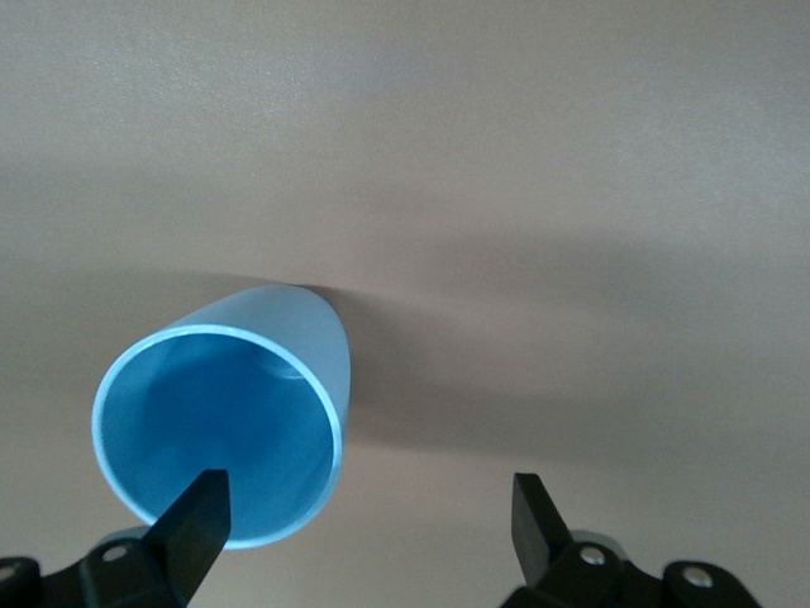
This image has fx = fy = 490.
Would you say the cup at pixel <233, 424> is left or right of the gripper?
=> left
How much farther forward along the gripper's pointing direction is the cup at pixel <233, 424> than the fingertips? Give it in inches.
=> 2.0
